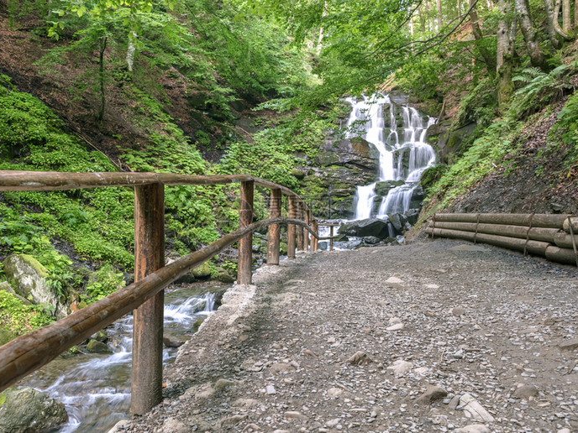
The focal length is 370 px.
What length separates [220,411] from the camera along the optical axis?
1708 mm

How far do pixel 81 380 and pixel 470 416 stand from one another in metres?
3.28

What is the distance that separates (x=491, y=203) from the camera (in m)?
7.42

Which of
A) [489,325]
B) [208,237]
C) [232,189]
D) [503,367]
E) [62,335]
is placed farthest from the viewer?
[232,189]

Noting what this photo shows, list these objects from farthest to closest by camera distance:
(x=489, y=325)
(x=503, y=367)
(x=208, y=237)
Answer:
(x=208, y=237) → (x=489, y=325) → (x=503, y=367)

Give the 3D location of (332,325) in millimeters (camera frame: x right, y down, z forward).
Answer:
(323, 822, 2800)

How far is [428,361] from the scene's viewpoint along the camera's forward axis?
7.11ft

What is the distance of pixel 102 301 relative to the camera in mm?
1351

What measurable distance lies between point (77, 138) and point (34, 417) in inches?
308

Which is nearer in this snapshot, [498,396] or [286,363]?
[498,396]

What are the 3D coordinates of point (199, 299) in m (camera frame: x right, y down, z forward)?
(-1.49, 1.37, 6.05)

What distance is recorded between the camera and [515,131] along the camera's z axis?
8.52 metres

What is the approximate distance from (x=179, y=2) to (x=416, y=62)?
655 centimetres

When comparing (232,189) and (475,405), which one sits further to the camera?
(232,189)

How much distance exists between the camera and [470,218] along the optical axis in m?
7.28

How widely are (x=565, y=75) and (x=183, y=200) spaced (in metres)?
8.83

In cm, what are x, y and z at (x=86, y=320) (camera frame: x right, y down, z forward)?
(-70, 36, 124)

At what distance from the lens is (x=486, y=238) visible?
6.55 metres

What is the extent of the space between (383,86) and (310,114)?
61.6 ft

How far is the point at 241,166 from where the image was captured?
47.5 feet

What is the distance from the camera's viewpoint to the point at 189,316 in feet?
17.7

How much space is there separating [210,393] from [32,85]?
35.7ft

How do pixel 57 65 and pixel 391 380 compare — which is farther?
pixel 57 65
